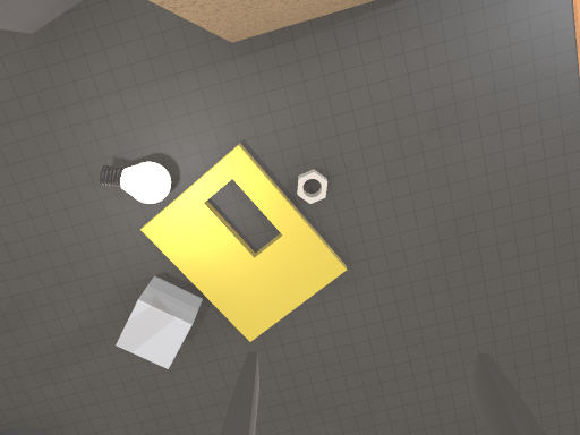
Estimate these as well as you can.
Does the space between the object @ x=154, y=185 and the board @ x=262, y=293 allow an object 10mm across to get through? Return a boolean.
False
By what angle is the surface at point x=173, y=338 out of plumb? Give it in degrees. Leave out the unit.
90
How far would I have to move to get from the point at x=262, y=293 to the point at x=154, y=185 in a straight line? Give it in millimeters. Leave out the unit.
108
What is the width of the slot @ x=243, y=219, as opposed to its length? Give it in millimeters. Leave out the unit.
26
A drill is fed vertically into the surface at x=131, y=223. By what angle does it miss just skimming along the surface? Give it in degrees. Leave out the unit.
90
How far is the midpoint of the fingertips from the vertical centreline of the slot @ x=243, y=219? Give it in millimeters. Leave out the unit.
57
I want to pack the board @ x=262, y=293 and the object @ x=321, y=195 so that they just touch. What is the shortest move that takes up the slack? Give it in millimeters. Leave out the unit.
8
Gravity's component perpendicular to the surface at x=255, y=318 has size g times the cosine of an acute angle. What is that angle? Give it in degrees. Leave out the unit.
0
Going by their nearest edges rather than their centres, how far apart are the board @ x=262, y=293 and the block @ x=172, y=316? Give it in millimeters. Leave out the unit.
7
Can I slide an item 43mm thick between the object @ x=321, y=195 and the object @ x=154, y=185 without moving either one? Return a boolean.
True
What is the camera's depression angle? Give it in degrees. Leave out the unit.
73
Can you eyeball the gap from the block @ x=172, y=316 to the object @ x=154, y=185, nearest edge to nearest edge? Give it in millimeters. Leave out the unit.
59
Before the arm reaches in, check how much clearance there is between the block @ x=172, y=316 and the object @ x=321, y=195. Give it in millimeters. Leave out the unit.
108
